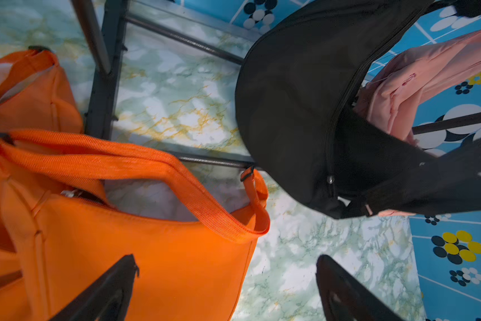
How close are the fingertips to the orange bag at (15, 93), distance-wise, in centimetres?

Approx. 29.7 centimetres.

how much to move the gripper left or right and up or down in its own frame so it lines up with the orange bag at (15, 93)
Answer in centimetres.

Left 24.1 centimetres; up 5.3 centimetres.

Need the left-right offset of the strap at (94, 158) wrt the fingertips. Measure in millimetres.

Left 144 millimetres.

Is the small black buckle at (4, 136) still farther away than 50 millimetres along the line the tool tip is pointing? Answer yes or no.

Yes.

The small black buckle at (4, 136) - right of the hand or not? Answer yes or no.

No.

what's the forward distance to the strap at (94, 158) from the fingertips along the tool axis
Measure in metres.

Approx. 0.126 metres.

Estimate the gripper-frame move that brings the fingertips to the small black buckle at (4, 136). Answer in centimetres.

Left 19.3 centimetres; up 2.9 centimetres; forward 9.5 centimetres.

